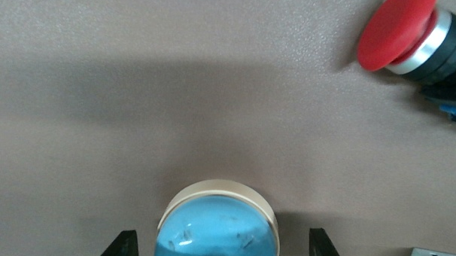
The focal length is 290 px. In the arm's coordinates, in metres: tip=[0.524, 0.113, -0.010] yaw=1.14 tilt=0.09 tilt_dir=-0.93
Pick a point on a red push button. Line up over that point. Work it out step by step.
Red push button: at (406, 32)
Where the gripper would land: (223, 234)
Gap right in the image ≈ 0.073 m
Gap up in the image ≈ 0.104 m
Image right, in the arm's axes = (cos(yaw), sin(yaw)) = (cos(1.14), sin(1.14)) = (0.418, 0.909)
Image up, in the arm's axes = (-sin(yaw), cos(yaw)) = (-0.909, 0.418)
Move = gap right * image right + gap up * image up = 0.073 * (0.418, 0.909) + 0.104 * (-0.909, 0.418) = (-0.064, 0.110) m
Goal = tip + move = (0.524, 0.113) + (-0.064, 0.110) = (0.460, 0.223) m
Length of the move = sqrt((-0.064)^2 + 0.110^2) = 0.127 m
Lined up before the move (within 0.02 m)? 0.127 >= 0.02, so no
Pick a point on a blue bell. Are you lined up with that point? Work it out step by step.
Blue bell: at (217, 244)
Where the gripper would land: (223, 234)
Gap right in the image ≈ 0.002 m
Gap up in the image ≈ 0.019 m (measured in the arm's xy plane; from this camera angle, the point appears below the landing spot)
Image right, in the arm's axes = (cos(yaw), sin(yaw)) = (cos(1.14), sin(1.14)) = (0.418, 0.909)
Image up, in the arm's axes = (-sin(yaw), cos(yaw)) = (-0.909, 0.418)
Move = gap right * image right + gap up * image up = 0.002 * (0.418, 0.909) + 0.019 * (-0.909, 0.418) = (-0.016, 0.010) m
Goal = tip + move = (0.524, 0.113) + (-0.016, 0.010) = (0.508, 0.123) m
Length of the move = sqrt((-0.016)^2 + 0.010^2) = 0.019 m
Lined up (within 0.02 m)? 0.019 < 0.02, so yes
